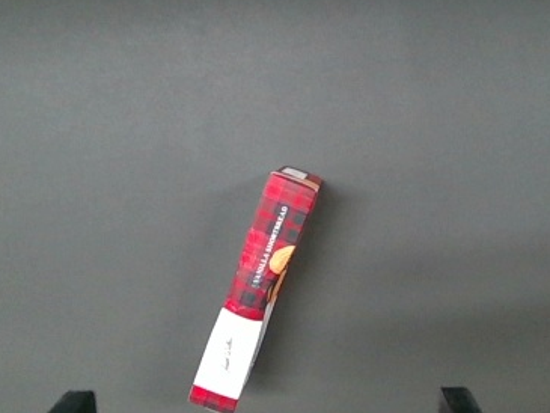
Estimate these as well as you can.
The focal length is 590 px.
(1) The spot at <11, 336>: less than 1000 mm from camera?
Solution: Yes
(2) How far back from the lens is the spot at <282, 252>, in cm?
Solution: Roughly 48.7 cm from the viewpoint.
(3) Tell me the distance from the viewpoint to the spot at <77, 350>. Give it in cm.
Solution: Approximately 59.8 cm.
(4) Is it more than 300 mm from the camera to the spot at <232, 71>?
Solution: Yes
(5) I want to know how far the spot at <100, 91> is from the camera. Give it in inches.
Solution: Around 22.3 in.
